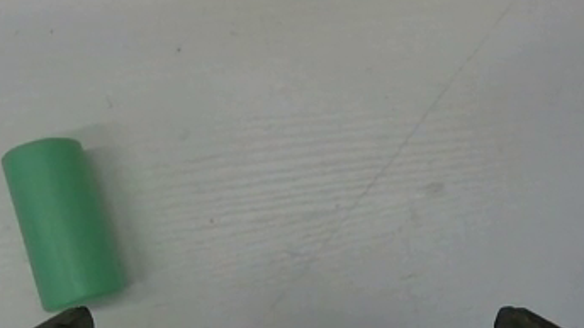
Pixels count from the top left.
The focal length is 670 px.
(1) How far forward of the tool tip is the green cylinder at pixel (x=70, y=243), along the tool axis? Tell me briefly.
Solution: Roughly 63 mm.
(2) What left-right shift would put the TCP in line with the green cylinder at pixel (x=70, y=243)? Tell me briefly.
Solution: From here, 80 mm to the left.
